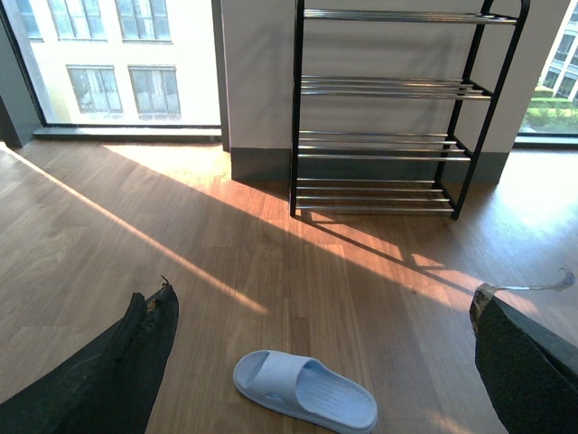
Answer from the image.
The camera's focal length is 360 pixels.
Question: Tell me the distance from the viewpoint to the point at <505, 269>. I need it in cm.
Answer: around 85.1 cm

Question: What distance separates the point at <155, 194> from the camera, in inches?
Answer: around 44.6 in

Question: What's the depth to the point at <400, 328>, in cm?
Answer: around 70.9 cm

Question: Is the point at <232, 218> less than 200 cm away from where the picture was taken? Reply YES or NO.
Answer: YES

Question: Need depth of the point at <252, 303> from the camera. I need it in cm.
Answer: around 75.4 cm

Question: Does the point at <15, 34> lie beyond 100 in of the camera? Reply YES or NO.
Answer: NO

